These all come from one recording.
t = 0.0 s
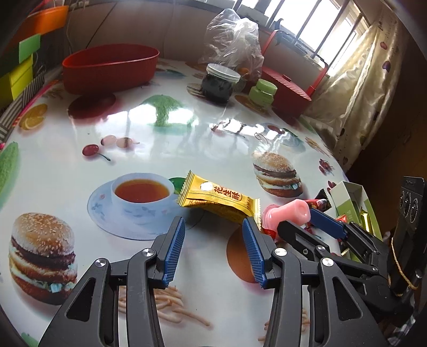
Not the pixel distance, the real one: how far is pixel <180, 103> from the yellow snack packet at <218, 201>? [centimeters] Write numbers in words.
nineteen centimetres
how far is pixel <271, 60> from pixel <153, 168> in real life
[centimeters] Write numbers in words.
fifty-nine centimetres
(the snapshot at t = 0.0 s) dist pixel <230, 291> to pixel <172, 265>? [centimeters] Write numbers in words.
seven centimetres
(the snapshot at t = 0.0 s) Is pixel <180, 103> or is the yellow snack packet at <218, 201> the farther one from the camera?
pixel <180, 103>
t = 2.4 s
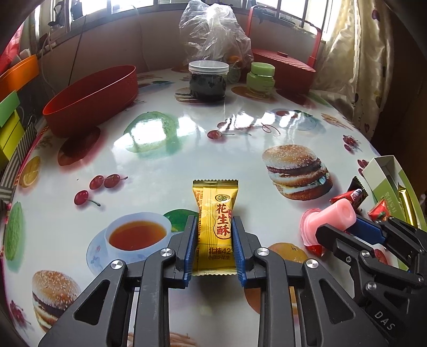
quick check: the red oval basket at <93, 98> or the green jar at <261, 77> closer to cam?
the red oval basket
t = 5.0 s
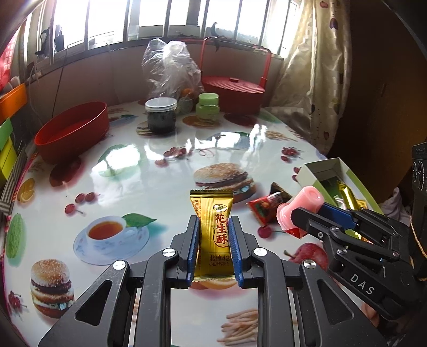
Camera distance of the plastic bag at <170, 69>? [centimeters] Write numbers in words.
thirty-three centimetres
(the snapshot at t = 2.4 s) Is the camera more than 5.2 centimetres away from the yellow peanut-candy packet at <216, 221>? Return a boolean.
true
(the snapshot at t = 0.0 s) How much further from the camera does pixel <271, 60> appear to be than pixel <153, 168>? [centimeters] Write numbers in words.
thirty centimetres
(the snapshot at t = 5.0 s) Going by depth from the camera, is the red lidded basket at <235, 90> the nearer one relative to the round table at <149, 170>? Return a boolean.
false
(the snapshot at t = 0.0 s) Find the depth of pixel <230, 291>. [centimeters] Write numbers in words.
twelve centimetres
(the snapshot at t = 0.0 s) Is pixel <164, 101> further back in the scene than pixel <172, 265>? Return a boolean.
true
